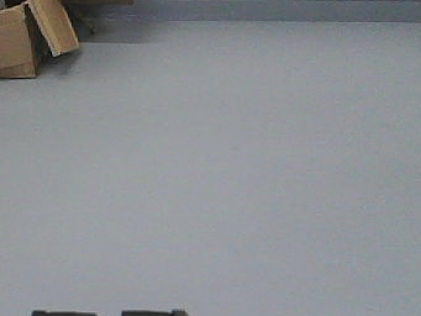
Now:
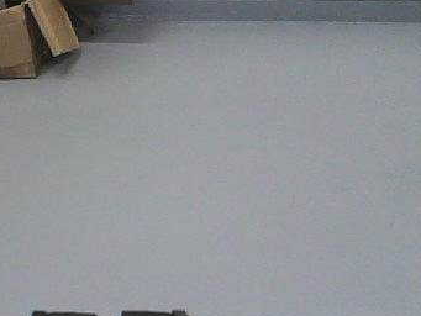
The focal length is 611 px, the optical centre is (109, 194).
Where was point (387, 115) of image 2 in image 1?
[387, 115]
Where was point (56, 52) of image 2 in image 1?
[56, 52]
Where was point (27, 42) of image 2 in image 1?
[27, 42]
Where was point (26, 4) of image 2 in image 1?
[26, 4]
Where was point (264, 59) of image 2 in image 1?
[264, 59]
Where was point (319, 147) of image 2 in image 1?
[319, 147]
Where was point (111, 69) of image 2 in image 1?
[111, 69]
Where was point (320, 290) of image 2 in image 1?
[320, 290]
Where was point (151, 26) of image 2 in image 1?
[151, 26]
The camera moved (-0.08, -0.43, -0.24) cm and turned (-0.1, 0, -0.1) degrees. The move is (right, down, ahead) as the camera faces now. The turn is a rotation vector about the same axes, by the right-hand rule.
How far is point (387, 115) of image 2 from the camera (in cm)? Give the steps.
Same point in image 1: (387, 115)
Lens distortion: small
Corrected for the turn = (387, 115) rotated by (0.1, 0, 0.1) degrees = (387, 114)
Parallax in y = 114 - 115 = -1 px, too small to triangulate
Depth: about 195.8 cm
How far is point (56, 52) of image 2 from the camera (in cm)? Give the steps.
Same point in image 1: (56, 52)
Lens distortion: small
Corrected for the turn = (56, 52) rotated by (0.1, 0, 0.1) degrees = (56, 51)
Parallax in y = 51 - 52 = -1 px, too small to triangulate
Depth: about 213.5 cm
